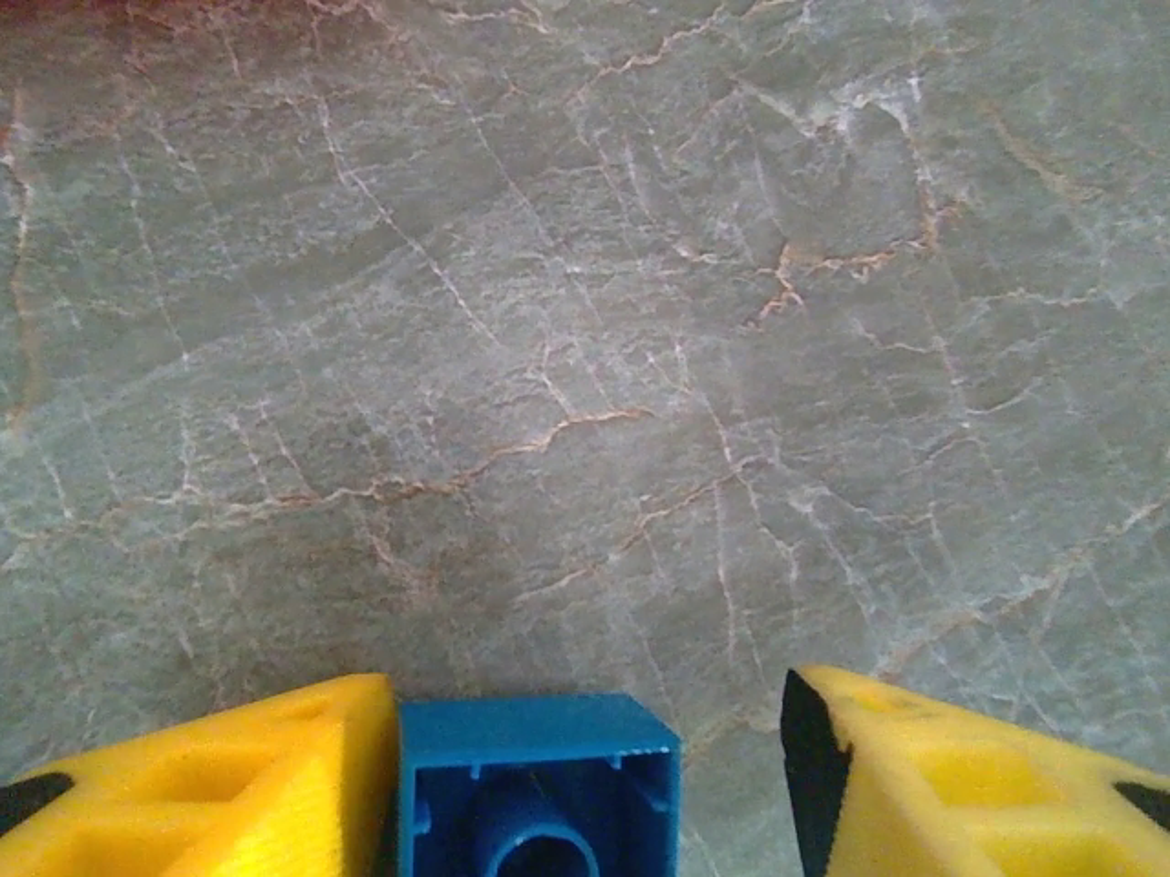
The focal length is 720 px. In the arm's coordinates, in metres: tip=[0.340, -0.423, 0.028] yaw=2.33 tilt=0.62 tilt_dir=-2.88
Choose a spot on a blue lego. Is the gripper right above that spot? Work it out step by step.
Blue lego: pixel (518, 786)
Spot straight below the gripper: (585, 706)
Offset right in the picture: about -0.010 m
Offset up in the picture: about -0.005 m
Picture right, in the arm's axes = (cos(yaw), sin(yaw)) = (cos(2.33), sin(2.33)) = (-0.688, 0.725)
Picture up, in the arm's axes = (-sin(yaw), cos(yaw)) = (-0.725, -0.688)
Move = offset right * picture right + offset up * picture up = -0.010 * (-0.688, 0.725) + (-0.005) * (-0.725, -0.688) = (0.011, -0.004) m
Goal = tip + move = (0.340, -0.423) + (0.011, -0.004) = (0.351, -0.427) m
Distance to move = sqrt(0.011^2 + (-0.004)^2) = 0.012 m
Lined up (within 0.02 m)? 0.012 < 0.02, so yes
